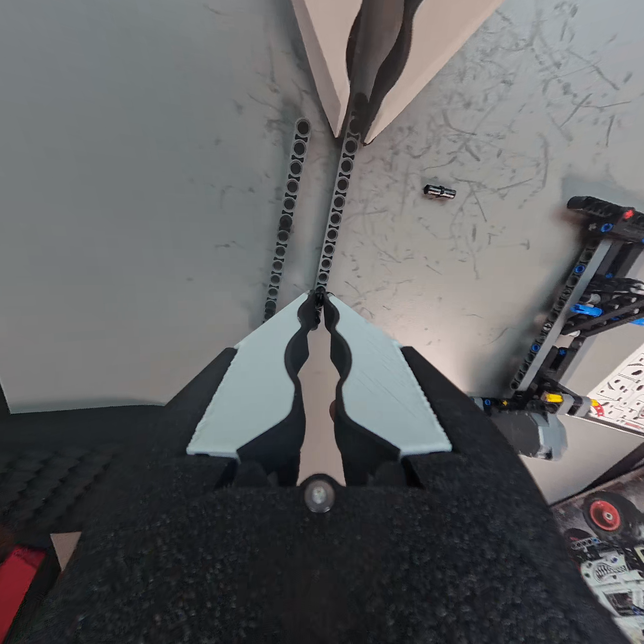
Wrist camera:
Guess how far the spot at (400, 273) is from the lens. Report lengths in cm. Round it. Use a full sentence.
The distance from the camera to the spot at (400, 273) is 17 cm.

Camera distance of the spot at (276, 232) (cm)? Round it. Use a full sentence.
From the lens, the spot at (276, 232) is about 15 cm away.

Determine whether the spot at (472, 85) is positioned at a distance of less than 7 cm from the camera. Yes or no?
No.

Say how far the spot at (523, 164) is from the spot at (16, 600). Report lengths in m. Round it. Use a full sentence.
The spot at (523, 164) and the spot at (16, 600) are 1.10 m apart.

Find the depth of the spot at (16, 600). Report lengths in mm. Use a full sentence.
From the lens, the spot at (16, 600) is about 571 mm away.

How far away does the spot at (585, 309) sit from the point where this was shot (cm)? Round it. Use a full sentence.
From where the picture was taken, the spot at (585, 309) is about 16 cm away.

